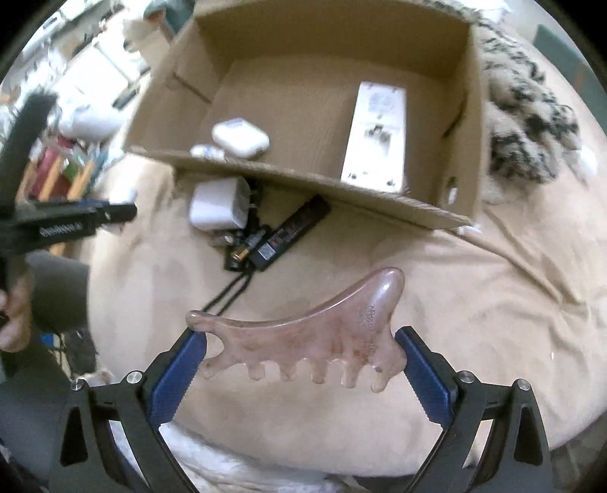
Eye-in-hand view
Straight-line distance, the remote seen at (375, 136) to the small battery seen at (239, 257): 15.3cm.
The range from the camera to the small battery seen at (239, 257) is 19.2cm.
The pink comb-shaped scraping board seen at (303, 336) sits 9.7cm from the camera.
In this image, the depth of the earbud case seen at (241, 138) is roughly 19.6cm.
